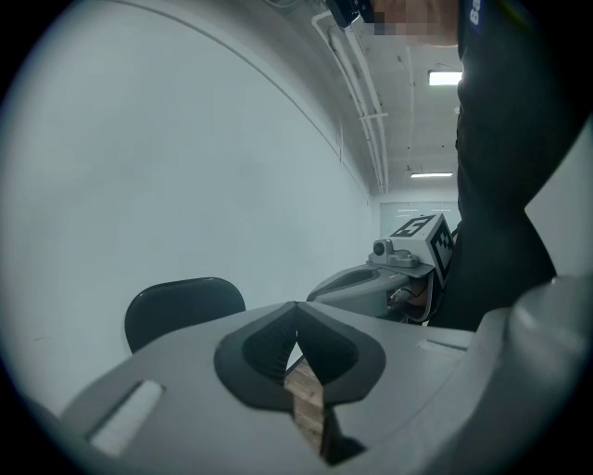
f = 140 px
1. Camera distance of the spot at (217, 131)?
44.8 centimeters
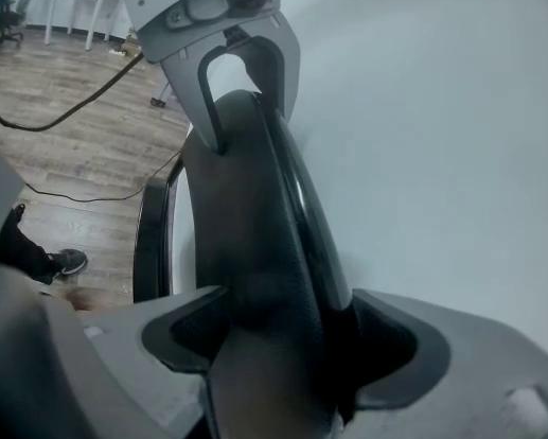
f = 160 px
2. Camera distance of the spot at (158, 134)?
115.9 centimeters
